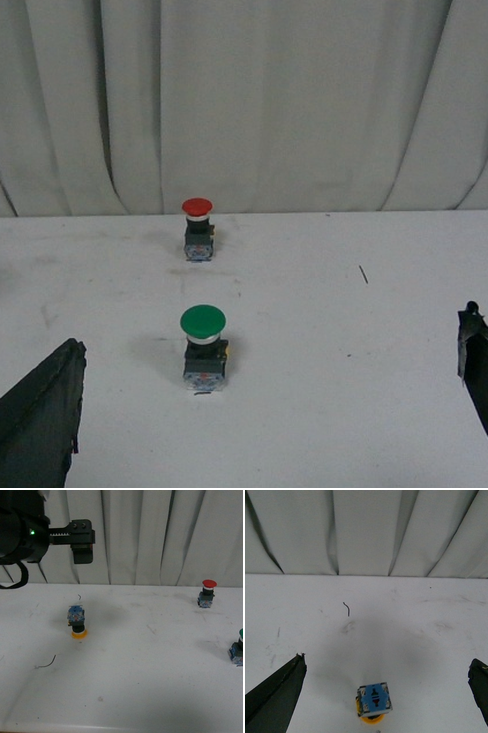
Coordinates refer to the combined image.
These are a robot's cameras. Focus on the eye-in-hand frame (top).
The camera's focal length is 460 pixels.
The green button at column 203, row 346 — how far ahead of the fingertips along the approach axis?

21.0 cm

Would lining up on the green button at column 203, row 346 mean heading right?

no

